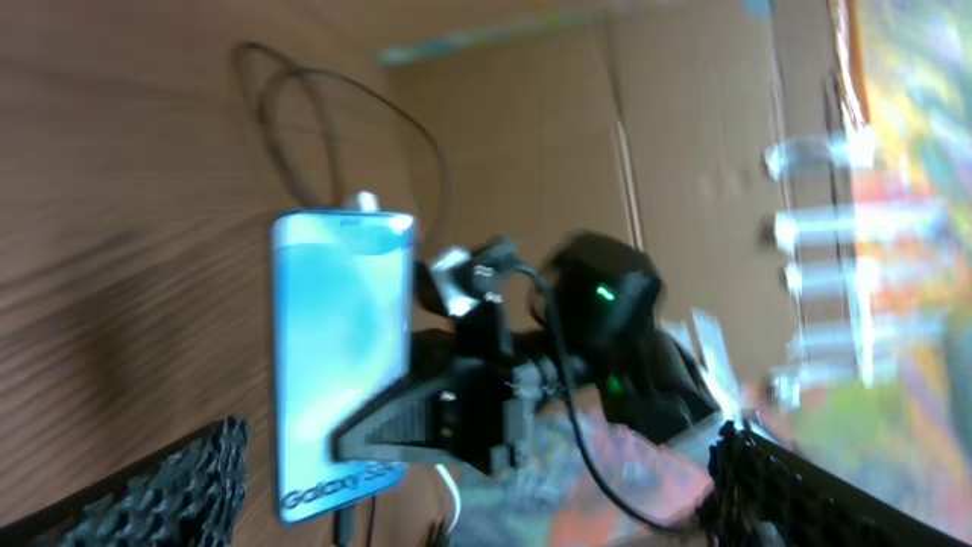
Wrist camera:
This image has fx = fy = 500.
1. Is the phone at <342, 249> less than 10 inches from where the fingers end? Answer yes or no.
yes
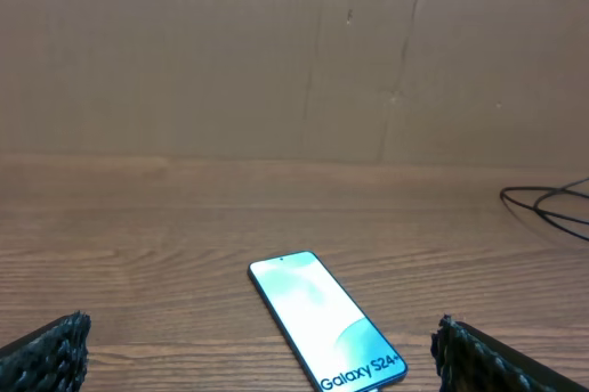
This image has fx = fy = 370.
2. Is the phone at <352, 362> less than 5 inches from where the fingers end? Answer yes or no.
no
